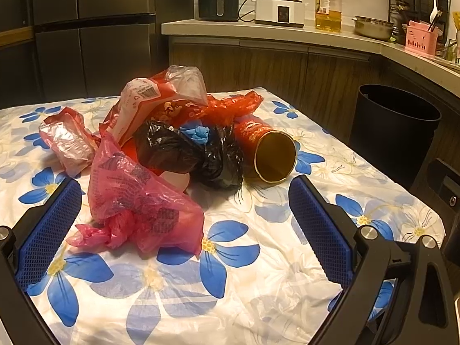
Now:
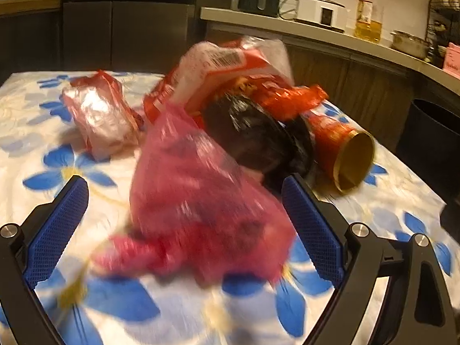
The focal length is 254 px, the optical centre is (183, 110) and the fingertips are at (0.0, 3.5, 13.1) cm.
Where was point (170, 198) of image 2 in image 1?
[106, 196]
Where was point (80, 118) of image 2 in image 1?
[54, 147]
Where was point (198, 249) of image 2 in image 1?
[134, 230]
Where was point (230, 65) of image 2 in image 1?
[151, 96]
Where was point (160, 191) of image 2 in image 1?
[101, 193]
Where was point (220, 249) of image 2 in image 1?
[149, 229]
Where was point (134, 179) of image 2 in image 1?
[89, 186]
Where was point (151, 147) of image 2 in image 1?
[94, 165]
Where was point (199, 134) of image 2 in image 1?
[119, 154]
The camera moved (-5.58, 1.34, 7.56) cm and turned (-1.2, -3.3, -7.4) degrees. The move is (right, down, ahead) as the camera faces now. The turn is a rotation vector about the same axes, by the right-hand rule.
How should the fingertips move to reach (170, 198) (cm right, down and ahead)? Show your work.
Match in image 1: (106, 196)
Lens distortion: too large to triangulate
Estimated depth ≈ 13.3 cm
Right of the camera ≈ -0.7 cm
Down from the camera ≈ 4.8 cm
From the fingertips = (right, down, depth) - fingertips = (-0.7, 4.8, 13.3) - (0.0, 3.5, 13.1) = (-0.7, 1.3, 0.2) cm
Between the fingers? maybe
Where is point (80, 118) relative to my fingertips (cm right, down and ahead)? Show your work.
Match in image 1: (54, 147)
Lens distortion: too large to triangulate
Estimated depth ≈ 24.0 cm
Right of the camera ≈ -10.5 cm
Down from the camera ≈ 0.8 cm
From the fingertips = (right, down, depth) - fingertips = (-10.5, 0.8, 24.0) - (0.0, 3.5, 13.1) = (-10.5, -2.7, 10.9) cm
Between the fingers? no
